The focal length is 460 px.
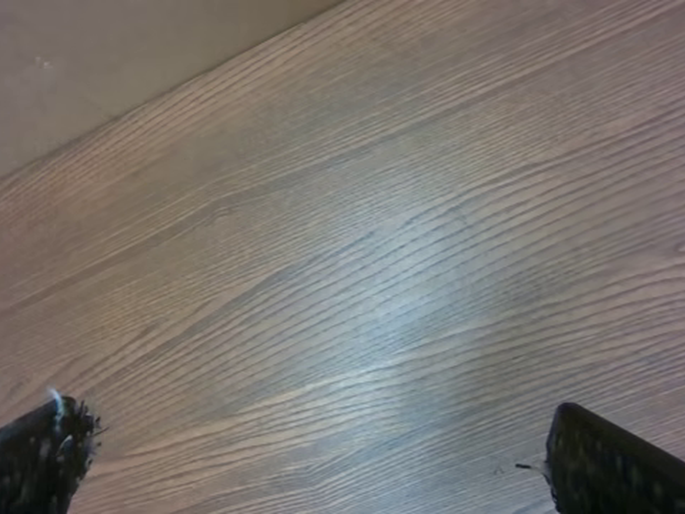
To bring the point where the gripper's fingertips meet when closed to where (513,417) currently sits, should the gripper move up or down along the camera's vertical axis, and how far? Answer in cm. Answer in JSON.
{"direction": "down", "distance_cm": 11.1}

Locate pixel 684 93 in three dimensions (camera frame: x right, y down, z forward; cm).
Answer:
(31.2, -14.9, 43.0)

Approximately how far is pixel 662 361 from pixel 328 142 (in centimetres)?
37.0

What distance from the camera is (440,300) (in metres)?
0.449

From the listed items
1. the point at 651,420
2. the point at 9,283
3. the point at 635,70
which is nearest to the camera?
the point at 651,420

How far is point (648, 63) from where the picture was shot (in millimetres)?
439

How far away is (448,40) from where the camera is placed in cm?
48.0

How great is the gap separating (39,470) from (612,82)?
1.703 feet

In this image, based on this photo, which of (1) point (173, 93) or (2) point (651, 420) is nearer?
(2) point (651, 420)

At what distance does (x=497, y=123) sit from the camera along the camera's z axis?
0.459 meters

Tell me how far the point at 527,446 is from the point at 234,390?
0.285 m

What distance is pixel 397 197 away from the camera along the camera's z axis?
0.470 m

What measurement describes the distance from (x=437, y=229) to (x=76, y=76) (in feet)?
1.326

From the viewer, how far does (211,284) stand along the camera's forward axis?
0.497 m

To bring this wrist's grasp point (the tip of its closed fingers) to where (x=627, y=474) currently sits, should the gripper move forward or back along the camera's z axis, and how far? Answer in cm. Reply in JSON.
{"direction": "back", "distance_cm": 2.2}

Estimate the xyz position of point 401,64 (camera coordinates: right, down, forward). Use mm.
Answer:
(62, -201, 486)

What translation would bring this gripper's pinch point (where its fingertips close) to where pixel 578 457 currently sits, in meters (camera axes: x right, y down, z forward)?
(0.047, 0.002, -0.009)

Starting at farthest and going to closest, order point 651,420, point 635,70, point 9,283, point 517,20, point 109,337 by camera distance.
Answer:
point 9,283, point 109,337, point 517,20, point 635,70, point 651,420

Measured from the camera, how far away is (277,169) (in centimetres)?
49.8

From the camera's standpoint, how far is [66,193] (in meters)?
0.548

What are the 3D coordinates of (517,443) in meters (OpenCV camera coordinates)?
(0.157, 0.167, 0.421)

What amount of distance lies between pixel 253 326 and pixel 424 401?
187mm

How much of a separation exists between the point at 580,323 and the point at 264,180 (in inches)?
13.35

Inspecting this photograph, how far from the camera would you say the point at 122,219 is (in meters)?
0.529

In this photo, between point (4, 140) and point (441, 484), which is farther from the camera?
point (4, 140)

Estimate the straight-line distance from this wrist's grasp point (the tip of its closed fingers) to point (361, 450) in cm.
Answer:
38.3

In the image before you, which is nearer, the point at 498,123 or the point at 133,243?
the point at 498,123
